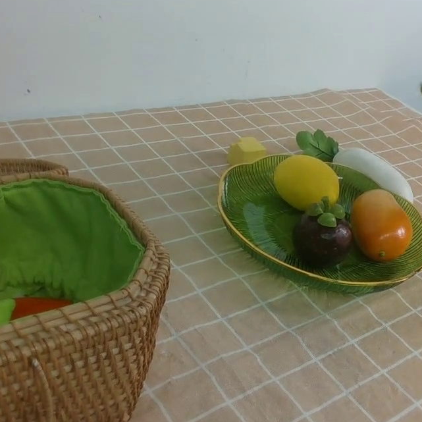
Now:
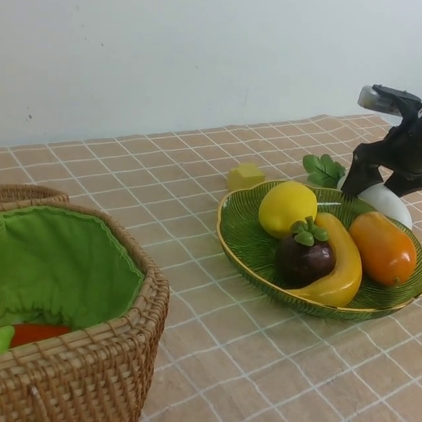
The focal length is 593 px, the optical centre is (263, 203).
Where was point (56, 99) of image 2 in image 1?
[55, 73]
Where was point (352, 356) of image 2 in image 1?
[353, 329]
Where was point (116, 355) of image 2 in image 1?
[117, 327]
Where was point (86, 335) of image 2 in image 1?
[87, 307]
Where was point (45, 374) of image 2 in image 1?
[46, 346]
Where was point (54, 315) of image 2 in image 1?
[55, 289]
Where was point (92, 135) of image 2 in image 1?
[91, 110]
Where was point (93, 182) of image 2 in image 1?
[93, 156]
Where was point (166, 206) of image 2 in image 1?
[167, 181]
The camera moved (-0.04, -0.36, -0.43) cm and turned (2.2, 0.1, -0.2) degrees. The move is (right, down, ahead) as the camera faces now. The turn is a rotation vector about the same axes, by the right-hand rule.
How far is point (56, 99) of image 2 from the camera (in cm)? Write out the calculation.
In image 1: (55, 73)
Lens distortion: small
Without the rotation = (55, 73) rotated by (-2.2, -0.1, 0.2) degrees = (56, 96)
Disparity in y = 96 - 99 = -3 px, too small to triangulate
Depth: about 80.5 cm
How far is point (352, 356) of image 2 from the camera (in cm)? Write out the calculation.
In image 1: (353, 329)
Lens distortion: small
Without the rotation = (353, 329) rotated by (-2.2, -0.1, 0.2) degrees = (352, 353)
Disparity in y = 353 - 356 = -3 px, too small to triangulate
Depth: about 58.7 cm
